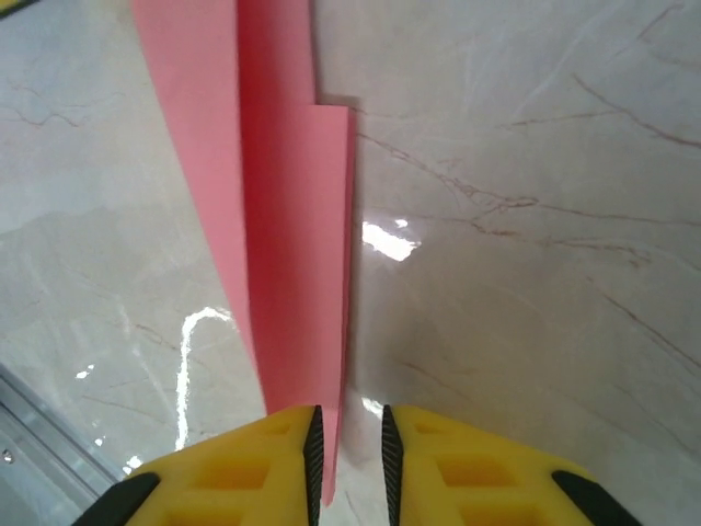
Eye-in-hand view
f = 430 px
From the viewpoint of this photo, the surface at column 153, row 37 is 9.8 cm away.
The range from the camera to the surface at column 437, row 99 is 7.1 cm.
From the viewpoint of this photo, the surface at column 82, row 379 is 18.7 cm away.
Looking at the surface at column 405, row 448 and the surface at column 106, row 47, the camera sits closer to the surface at column 405, row 448.
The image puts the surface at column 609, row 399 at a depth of 7.3 cm.
